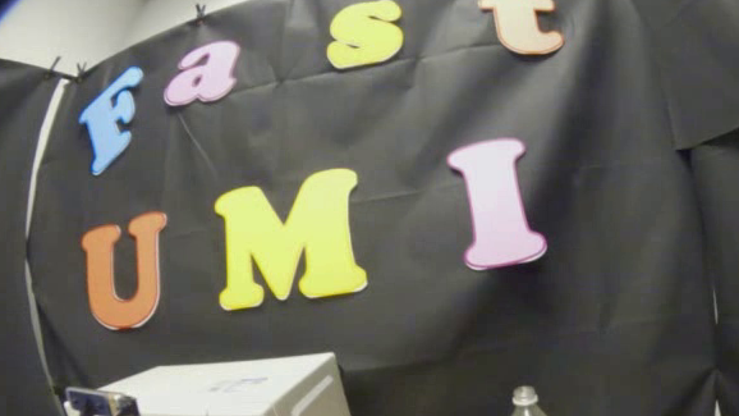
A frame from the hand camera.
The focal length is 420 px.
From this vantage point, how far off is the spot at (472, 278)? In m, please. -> 0.793
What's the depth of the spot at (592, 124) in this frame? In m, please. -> 0.808
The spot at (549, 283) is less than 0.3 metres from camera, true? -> No
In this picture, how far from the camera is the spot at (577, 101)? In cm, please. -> 82.1
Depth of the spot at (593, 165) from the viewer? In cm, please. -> 78.6
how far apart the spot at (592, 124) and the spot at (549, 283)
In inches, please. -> 16.7
